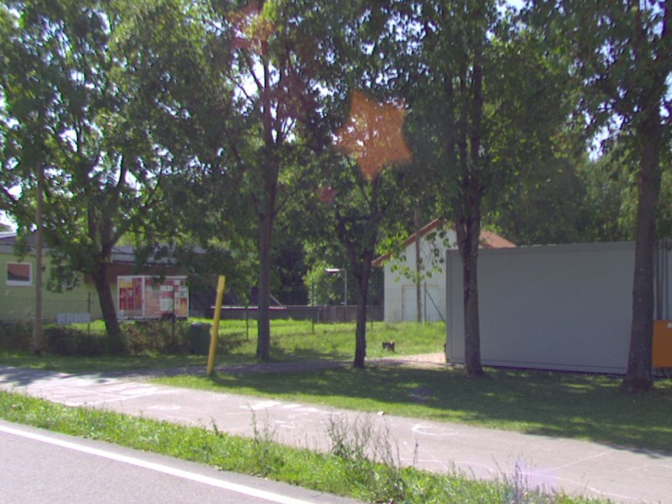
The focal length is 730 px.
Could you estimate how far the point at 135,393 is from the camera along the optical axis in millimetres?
12007

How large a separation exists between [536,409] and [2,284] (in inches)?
1212

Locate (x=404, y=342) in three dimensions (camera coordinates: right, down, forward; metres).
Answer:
(2.70, 3.44, 28.25)

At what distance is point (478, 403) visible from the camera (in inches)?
433

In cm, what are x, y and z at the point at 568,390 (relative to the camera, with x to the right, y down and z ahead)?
(434, 251, 1338)

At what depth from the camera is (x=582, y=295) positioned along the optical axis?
16.6 m

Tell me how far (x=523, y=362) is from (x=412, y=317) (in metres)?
18.7

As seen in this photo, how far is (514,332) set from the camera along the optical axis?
17623 mm

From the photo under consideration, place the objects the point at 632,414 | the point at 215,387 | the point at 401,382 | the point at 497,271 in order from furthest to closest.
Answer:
the point at 497,271
the point at 401,382
the point at 215,387
the point at 632,414

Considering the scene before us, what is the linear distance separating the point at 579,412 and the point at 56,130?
56.2 ft

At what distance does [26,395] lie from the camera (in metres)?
11.9

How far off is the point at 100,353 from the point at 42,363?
5315mm

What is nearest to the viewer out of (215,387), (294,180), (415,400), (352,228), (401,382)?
(415,400)

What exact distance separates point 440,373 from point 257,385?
4858mm

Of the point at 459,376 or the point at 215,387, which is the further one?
the point at 459,376

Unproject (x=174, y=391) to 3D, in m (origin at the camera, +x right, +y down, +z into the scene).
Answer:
(-2.62, 2.22, 11.99)

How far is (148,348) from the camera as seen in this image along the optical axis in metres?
25.2

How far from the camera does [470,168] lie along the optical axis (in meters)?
14.0

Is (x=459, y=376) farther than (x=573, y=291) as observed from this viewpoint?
No

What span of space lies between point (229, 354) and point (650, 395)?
51.6 ft

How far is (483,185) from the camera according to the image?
45.9 ft

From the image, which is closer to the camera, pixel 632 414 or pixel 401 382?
pixel 632 414

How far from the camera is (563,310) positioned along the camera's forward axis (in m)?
16.8
